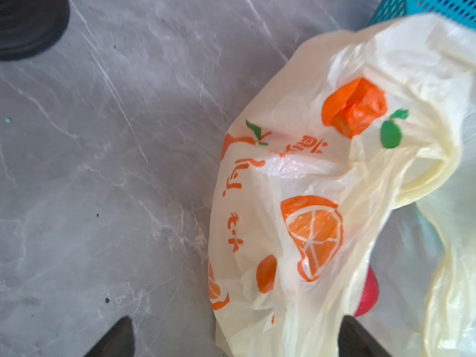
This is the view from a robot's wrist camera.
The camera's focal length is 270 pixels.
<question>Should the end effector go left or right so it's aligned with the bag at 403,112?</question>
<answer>Right.</answer>
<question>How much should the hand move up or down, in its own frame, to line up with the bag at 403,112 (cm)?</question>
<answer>4.9 cm up.</answer>
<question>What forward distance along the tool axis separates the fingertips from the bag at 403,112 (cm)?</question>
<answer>9.9 cm.</answer>
